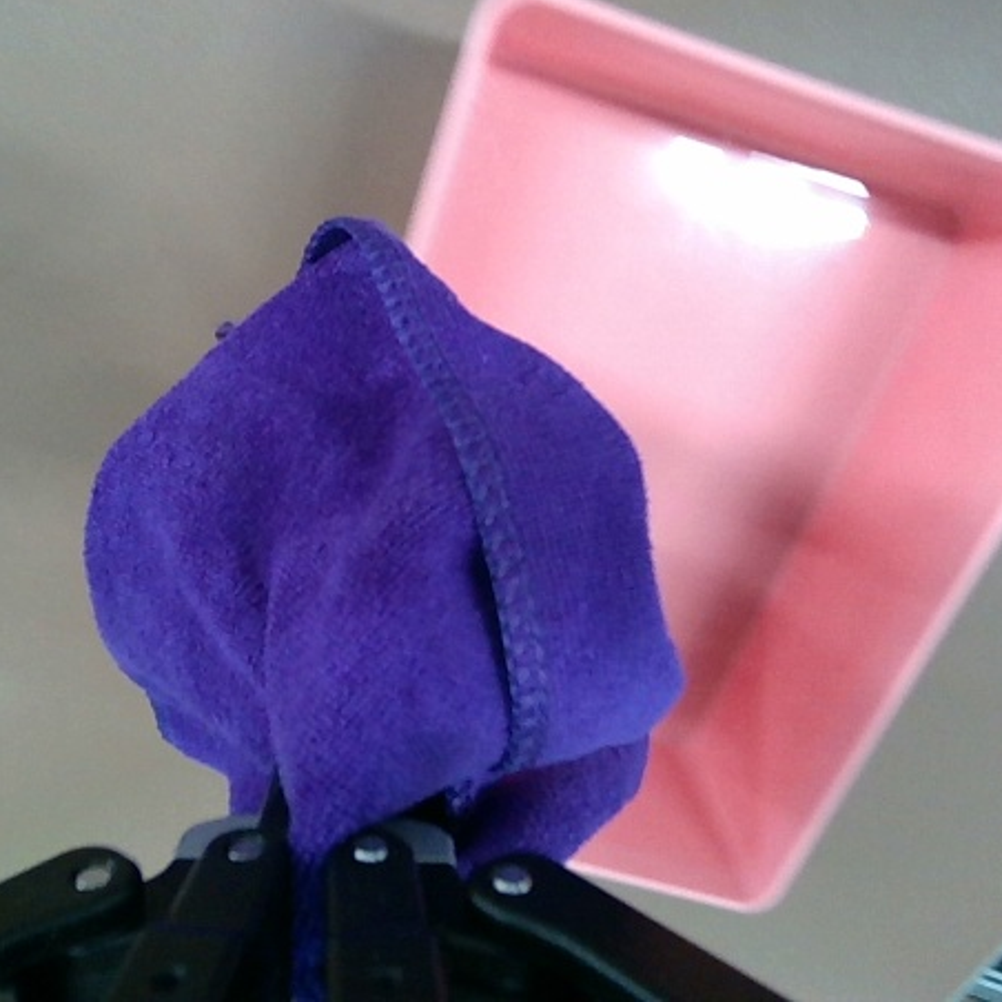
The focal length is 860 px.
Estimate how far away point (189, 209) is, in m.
0.375
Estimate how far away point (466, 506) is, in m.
0.129
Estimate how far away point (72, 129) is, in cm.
36.3
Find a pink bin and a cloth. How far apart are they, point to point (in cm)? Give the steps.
Pink bin: pixel (821, 293), depth ≈ 38.2 cm
Cloth: pixel (369, 553), depth ≈ 13.1 cm
Gap across the image ≈ 21.7 cm
Depth gap = 38.2 - 13.1 = 25.1 cm
Distance = √(gap across the image² + depth gap²) = √(21.7² + 25.1²) = 33.2 cm
